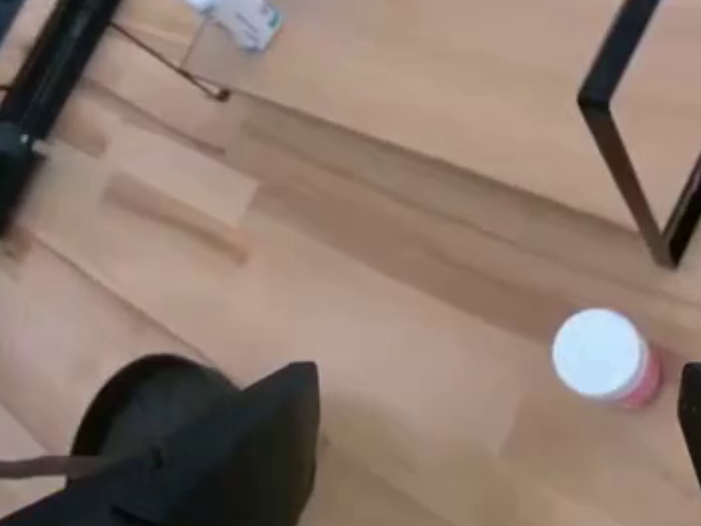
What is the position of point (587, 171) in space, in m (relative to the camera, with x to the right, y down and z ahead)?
(0.123, -0.048, 0.326)

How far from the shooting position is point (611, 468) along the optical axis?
320 mm

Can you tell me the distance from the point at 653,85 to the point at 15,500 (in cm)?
57.5

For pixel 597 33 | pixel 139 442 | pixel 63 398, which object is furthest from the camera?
pixel 63 398

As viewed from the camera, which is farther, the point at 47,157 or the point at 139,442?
the point at 47,157

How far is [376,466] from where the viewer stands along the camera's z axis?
39.6 centimetres

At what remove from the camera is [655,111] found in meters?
0.314

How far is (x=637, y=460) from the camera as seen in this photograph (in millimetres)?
315

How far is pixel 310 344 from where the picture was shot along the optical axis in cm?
45.2

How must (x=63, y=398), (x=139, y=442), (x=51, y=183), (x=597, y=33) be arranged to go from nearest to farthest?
(x=597, y=33) → (x=139, y=442) → (x=63, y=398) → (x=51, y=183)

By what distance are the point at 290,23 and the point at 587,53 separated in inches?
9.14

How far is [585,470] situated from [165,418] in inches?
9.24

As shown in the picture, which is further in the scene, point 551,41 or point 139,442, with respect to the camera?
point 139,442

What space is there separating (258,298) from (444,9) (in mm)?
239

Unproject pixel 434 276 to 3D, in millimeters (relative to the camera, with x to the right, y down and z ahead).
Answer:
(55, 8, 413)

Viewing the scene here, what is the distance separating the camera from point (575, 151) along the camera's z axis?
33.4 cm

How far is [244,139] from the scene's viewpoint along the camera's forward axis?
550 mm

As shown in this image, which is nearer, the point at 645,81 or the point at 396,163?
the point at 645,81

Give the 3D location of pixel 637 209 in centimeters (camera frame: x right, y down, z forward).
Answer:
(12.3, -2.3, 26.5)

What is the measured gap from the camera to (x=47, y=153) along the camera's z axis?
706mm

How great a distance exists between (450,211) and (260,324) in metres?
0.163

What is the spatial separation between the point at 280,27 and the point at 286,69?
0.040 m

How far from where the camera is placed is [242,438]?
0.078 meters
